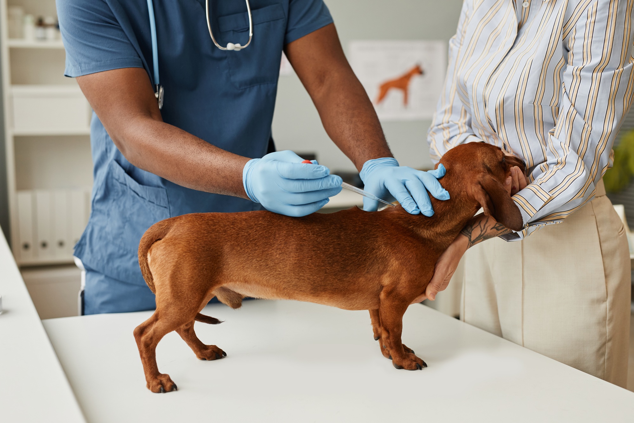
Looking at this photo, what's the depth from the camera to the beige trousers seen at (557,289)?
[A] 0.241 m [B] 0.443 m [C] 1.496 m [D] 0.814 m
C
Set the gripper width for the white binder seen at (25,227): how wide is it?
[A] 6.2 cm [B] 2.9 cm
A
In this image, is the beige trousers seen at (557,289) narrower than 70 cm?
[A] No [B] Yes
B
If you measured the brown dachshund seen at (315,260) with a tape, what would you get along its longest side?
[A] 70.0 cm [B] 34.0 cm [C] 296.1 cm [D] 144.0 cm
A
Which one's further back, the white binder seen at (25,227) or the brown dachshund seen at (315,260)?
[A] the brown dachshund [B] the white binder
B
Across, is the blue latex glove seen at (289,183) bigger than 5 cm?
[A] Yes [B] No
A
